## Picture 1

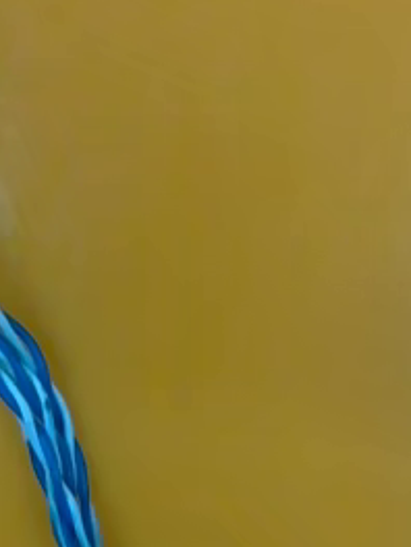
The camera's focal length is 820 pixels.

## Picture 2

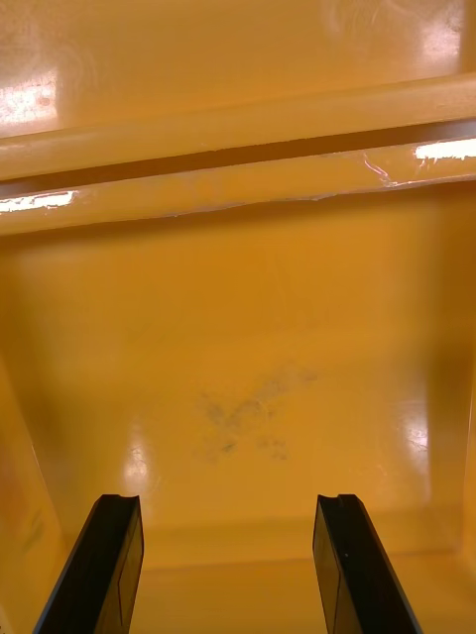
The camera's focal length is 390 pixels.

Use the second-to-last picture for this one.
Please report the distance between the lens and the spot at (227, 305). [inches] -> Approx. 4.0 inches.
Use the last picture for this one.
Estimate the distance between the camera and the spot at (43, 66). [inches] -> Approx. 7.8 inches.
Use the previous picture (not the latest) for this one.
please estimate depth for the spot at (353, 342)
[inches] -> Approx. 4.0 inches.
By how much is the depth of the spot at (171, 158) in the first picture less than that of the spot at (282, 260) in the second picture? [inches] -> 5.0 inches.
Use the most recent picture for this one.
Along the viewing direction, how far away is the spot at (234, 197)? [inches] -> Approx. 6.1 inches.
